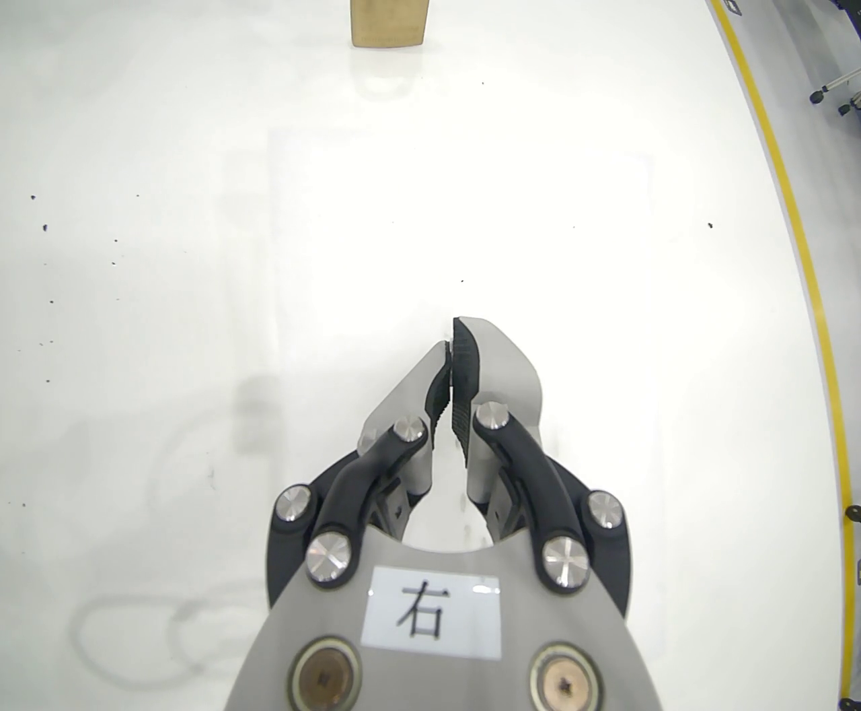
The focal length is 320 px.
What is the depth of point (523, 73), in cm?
20.2
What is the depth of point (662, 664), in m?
0.165
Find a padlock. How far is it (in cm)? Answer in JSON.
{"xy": [389, 23], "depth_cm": 17.6}
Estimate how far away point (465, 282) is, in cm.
17.4
